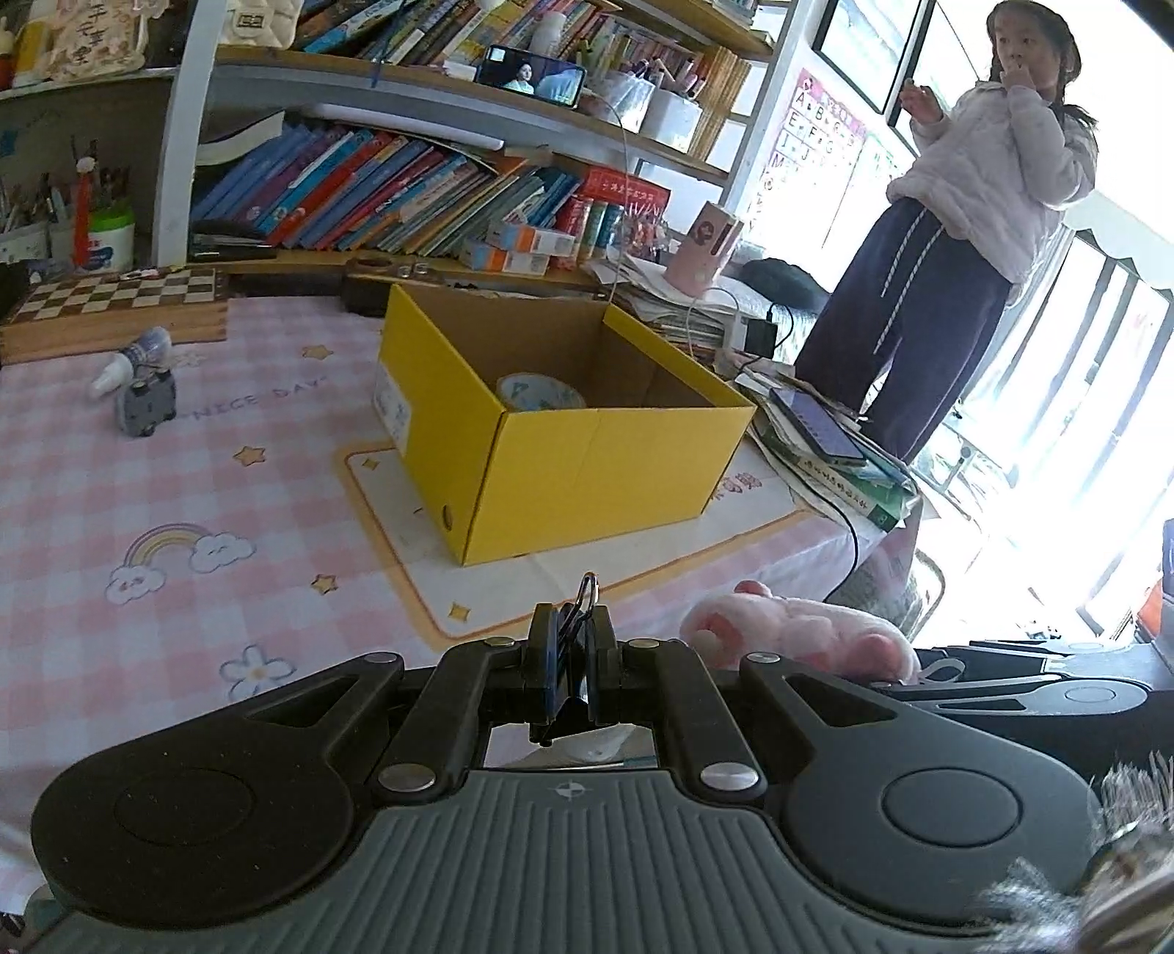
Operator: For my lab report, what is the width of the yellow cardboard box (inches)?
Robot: 11.5 inches
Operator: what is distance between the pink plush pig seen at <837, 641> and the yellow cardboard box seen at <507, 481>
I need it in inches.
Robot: 8.0 inches
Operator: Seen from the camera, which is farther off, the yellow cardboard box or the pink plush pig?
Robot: the yellow cardboard box
